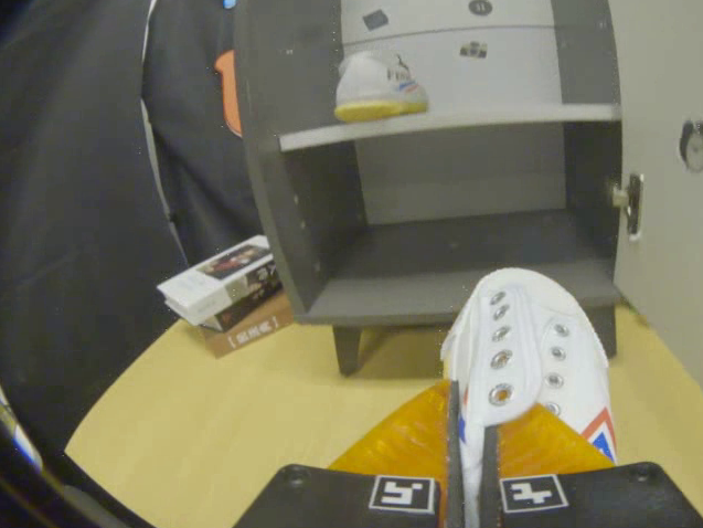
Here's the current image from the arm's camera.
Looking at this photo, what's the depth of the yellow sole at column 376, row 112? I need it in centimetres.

~30.0 centimetres

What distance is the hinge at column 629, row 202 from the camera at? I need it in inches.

~9.6 inches

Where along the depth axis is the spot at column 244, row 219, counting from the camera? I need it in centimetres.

~95.8 centimetres

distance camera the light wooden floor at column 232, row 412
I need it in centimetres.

~41.8 centimetres

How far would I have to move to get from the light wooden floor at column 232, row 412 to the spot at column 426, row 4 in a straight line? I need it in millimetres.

~753 millimetres

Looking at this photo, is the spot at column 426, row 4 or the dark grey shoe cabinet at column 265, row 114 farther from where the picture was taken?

the spot at column 426, row 4

